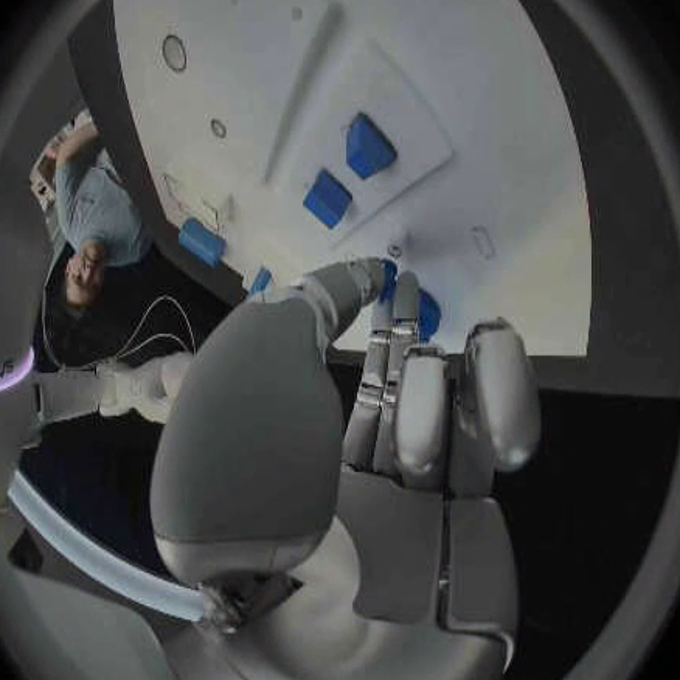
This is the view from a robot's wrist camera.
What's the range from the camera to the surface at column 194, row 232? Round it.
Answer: 22 centimeters
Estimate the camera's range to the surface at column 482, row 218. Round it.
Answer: 9 centimeters
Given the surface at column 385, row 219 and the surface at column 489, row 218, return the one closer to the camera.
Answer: the surface at column 489, row 218
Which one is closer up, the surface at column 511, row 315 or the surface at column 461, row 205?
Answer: the surface at column 461, row 205
